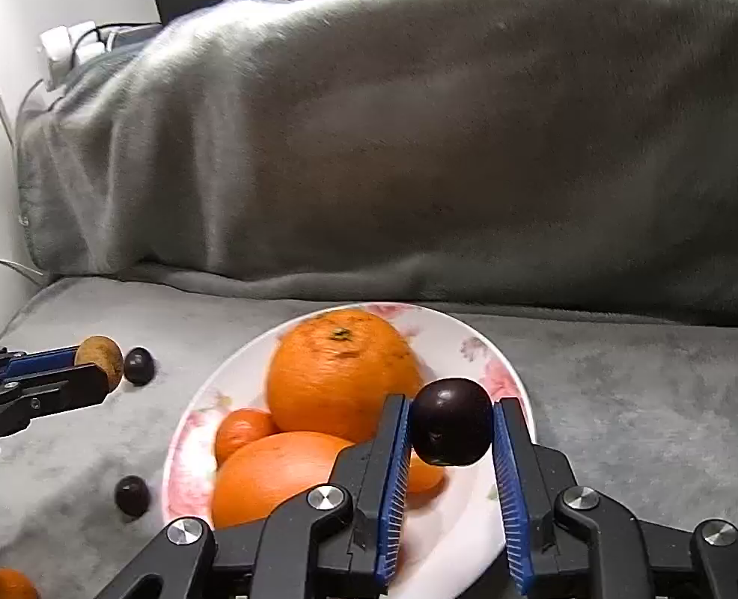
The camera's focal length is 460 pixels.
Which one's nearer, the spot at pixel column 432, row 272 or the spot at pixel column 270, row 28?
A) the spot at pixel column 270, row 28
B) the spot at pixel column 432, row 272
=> A) the spot at pixel column 270, row 28
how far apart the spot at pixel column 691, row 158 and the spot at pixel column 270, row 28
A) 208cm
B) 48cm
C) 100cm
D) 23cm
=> D) 23cm
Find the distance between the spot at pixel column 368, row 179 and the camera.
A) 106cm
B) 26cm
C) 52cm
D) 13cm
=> B) 26cm
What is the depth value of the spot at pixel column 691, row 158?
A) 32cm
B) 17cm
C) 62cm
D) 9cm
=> B) 17cm
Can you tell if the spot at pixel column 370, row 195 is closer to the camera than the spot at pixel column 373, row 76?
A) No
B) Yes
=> A) No
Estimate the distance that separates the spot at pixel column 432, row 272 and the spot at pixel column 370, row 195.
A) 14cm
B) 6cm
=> B) 6cm
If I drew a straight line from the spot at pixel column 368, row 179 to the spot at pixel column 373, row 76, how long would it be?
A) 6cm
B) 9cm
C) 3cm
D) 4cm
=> A) 6cm
